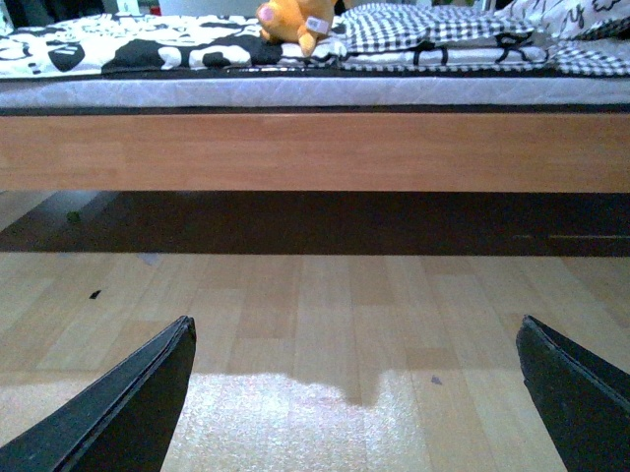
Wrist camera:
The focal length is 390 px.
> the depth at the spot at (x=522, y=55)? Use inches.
About 31.5 inches from the camera.
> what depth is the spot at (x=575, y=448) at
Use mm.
Looks like 82 millimetres.
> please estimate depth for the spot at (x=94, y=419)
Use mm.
I'd say 67 millimetres.
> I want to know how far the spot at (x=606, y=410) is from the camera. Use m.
The depth is 0.074 metres.
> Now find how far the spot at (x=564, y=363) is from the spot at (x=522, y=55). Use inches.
Roughly 35.7 inches in a straight line.
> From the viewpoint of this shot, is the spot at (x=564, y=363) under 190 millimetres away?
yes
